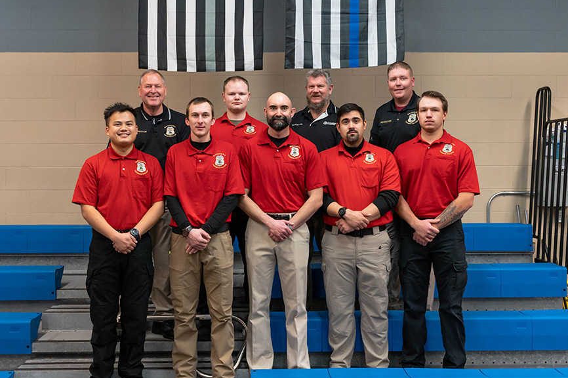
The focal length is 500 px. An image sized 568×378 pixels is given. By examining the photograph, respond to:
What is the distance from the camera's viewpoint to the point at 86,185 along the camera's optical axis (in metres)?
2.92

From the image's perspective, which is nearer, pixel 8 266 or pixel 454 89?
pixel 8 266

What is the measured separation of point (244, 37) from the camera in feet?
13.0

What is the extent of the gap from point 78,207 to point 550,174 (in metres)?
4.52

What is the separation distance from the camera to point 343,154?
3195mm

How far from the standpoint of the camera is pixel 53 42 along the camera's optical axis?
479 centimetres

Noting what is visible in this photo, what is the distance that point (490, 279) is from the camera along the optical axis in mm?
3863

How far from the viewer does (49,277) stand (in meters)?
3.77

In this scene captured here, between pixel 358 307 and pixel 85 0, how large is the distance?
382 centimetres

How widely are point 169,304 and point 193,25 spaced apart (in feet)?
7.07

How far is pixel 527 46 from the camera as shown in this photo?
16.2ft

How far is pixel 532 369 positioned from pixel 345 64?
8.07ft

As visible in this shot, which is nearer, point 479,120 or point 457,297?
point 457,297

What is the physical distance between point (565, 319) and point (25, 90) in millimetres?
4942

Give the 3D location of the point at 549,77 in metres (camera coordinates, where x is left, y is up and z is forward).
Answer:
(-2.60, 1.09, 4.95)

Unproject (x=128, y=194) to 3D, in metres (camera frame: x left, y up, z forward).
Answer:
(0.92, -0.03, 2.96)

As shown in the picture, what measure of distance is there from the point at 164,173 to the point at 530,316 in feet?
8.80

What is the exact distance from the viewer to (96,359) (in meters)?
2.94

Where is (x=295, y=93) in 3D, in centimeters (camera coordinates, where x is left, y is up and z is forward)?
(-11, 93, 486)

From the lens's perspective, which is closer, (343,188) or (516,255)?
(343,188)

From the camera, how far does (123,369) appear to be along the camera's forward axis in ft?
9.72

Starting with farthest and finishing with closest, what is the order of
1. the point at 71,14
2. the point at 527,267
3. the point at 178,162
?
the point at 71,14
the point at 527,267
the point at 178,162

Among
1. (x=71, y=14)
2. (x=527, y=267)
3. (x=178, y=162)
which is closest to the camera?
(x=178, y=162)
